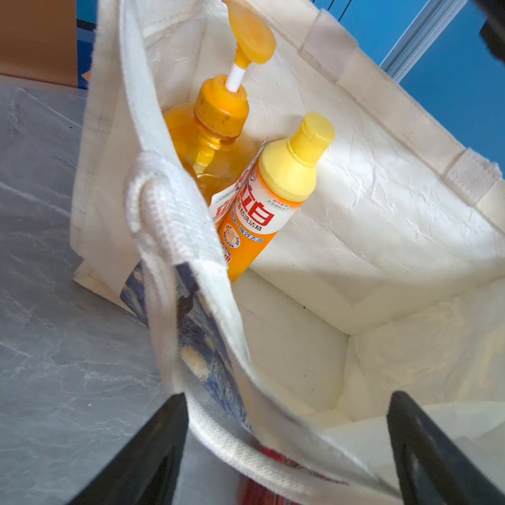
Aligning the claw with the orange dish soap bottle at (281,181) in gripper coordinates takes 0.8 cm left and 2.9 cm up.
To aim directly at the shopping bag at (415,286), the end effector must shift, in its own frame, down.
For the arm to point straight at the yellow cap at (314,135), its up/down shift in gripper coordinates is 6.3 cm up.
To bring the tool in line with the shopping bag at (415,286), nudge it right.
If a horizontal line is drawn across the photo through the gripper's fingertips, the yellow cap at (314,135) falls above it.
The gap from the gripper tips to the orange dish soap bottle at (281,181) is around 17.1 cm.
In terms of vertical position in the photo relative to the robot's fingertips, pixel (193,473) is further down.
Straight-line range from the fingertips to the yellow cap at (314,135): 17.0 cm.
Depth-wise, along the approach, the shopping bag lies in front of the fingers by 20.7 cm.
